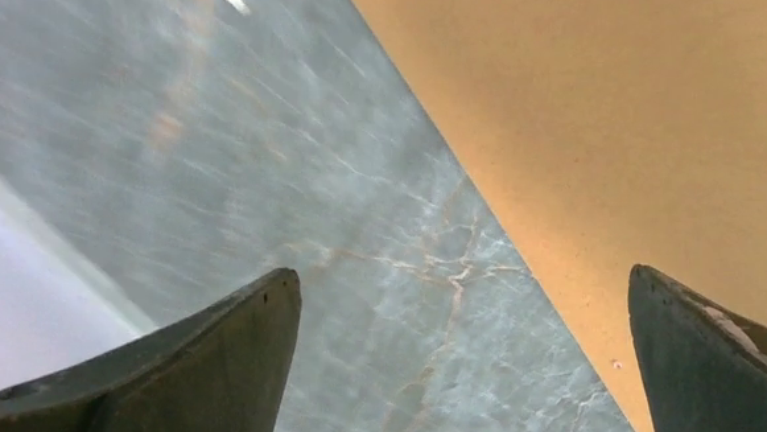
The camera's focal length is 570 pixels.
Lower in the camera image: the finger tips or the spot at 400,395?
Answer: the spot at 400,395
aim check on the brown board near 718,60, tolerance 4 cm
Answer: nope
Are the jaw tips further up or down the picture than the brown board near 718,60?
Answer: down
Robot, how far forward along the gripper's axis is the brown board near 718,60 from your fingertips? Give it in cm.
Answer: 9.7 cm
